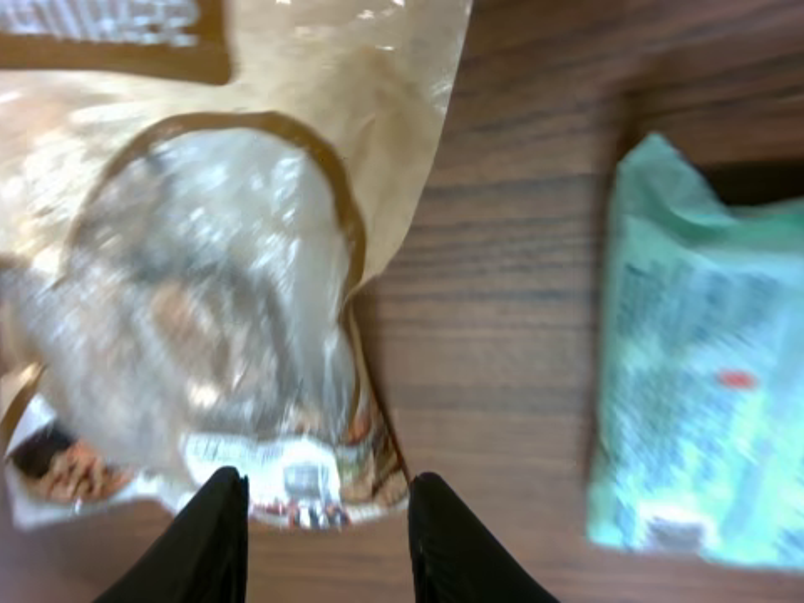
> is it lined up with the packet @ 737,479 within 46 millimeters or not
no
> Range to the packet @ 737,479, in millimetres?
about 124 millimeters
